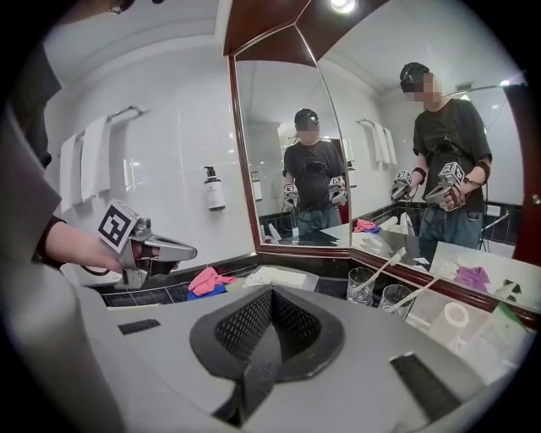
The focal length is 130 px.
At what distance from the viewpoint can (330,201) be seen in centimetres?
38.7

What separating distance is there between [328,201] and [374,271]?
254 millimetres

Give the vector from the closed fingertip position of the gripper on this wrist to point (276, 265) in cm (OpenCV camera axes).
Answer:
(2.7, 14.5, 41.0)

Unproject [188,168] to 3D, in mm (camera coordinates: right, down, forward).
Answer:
(-339, -203, 440)

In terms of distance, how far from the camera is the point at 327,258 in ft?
1.389

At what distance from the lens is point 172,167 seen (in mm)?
417

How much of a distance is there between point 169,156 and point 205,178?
7.39 inches

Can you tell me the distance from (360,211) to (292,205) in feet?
2.283

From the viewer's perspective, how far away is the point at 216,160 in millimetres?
473

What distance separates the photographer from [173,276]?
0.456 meters

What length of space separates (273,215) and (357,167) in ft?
2.490

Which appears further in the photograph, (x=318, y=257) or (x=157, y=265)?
(x=318, y=257)

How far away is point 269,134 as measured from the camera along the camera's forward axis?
438mm

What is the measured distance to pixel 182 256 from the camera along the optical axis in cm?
19.8

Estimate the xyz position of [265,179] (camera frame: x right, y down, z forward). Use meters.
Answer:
(-0.025, -0.153, 0.482)

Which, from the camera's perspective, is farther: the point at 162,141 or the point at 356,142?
the point at 356,142

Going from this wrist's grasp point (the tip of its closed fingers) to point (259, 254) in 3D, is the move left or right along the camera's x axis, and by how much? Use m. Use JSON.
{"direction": "left", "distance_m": 0.054}

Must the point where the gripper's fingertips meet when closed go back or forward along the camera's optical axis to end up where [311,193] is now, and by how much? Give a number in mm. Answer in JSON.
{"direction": "forward", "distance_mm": 304}

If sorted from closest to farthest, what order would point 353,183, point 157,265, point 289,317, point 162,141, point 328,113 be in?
point 289,317 → point 157,265 → point 328,113 → point 162,141 → point 353,183

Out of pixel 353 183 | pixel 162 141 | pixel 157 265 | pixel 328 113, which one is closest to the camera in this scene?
pixel 157 265

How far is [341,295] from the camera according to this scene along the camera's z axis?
0.347 m

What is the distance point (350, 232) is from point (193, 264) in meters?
0.634

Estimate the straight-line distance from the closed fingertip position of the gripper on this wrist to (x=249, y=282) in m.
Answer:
0.372

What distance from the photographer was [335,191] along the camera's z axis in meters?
0.373

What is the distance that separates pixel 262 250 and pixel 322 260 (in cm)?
25.7

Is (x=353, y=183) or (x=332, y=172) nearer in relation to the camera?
(x=332, y=172)

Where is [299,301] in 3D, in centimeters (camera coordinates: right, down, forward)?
(1.9, 5.7, 7.9)
